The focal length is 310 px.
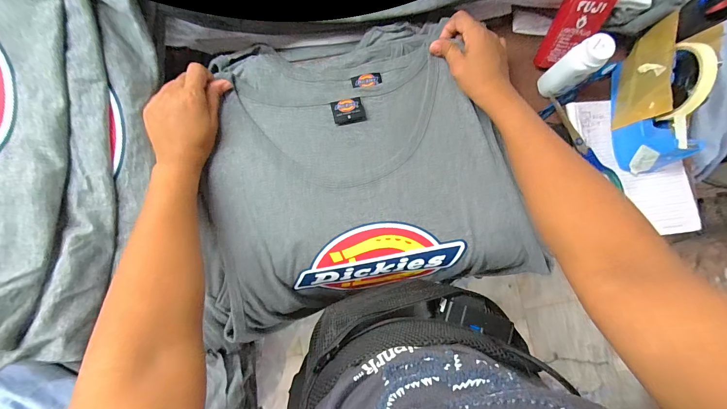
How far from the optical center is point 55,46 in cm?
32.6

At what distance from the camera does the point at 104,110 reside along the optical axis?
0.351 meters

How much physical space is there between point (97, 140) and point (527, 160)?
488 millimetres

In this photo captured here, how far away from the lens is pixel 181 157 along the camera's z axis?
0.344 m

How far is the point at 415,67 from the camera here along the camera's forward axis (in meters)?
0.410

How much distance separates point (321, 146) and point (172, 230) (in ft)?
0.641

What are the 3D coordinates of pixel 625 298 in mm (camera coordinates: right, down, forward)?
(204, 73, 238)

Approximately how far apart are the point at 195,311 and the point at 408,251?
0.839ft

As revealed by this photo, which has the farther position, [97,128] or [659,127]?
[659,127]

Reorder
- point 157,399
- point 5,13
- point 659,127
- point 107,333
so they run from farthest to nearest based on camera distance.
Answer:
point 659,127 → point 5,13 → point 107,333 → point 157,399

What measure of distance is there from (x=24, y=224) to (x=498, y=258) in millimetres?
562

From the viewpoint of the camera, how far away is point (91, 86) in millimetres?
342

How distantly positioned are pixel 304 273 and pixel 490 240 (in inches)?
10.07

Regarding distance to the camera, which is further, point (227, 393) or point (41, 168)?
point (227, 393)

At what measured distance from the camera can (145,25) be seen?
343mm

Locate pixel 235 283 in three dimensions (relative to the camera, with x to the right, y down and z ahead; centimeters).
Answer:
(-16.6, 10.3, 39.7)

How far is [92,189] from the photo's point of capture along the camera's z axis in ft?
1.174

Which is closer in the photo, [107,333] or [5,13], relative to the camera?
[107,333]

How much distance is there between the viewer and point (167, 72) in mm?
414

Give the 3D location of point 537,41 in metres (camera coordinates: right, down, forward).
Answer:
(0.261, -0.244, 0.459)

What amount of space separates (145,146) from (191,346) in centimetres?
25.2

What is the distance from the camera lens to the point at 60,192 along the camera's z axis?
0.345 meters

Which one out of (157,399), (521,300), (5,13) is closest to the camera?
(157,399)
